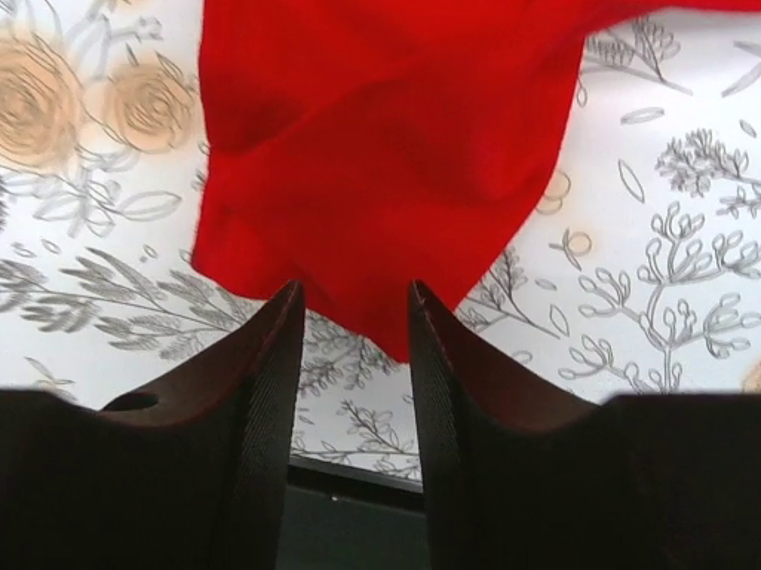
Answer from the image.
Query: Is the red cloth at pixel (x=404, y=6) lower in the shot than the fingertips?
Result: No.
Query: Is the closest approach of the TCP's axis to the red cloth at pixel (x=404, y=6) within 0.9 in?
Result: No.
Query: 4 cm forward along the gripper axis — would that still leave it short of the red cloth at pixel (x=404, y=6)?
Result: Yes.
